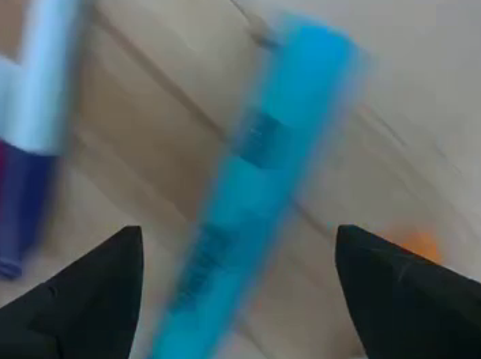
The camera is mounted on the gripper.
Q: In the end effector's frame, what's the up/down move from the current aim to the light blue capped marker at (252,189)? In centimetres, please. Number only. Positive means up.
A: 1.4
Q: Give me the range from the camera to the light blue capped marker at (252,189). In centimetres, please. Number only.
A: 10.3
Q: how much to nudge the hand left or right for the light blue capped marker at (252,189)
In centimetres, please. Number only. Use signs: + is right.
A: 0.2
